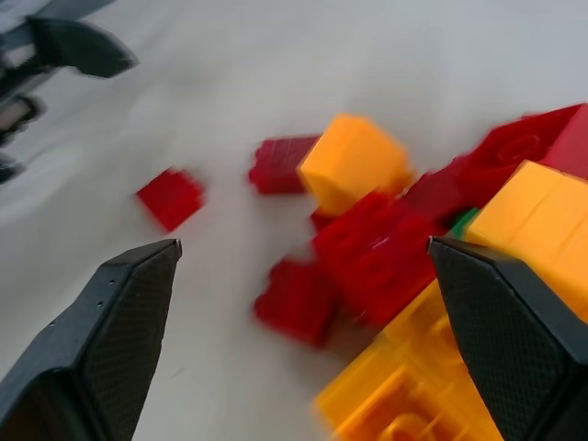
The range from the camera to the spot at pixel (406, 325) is 108 millimetres.
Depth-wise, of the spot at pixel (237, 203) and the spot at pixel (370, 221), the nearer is the spot at pixel (370, 221).
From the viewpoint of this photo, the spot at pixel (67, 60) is 217 millimetres away.
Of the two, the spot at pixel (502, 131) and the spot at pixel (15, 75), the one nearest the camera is the spot at pixel (502, 131).
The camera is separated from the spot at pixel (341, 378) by 111 millimetres.
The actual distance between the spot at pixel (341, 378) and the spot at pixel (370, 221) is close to 55 millimetres.
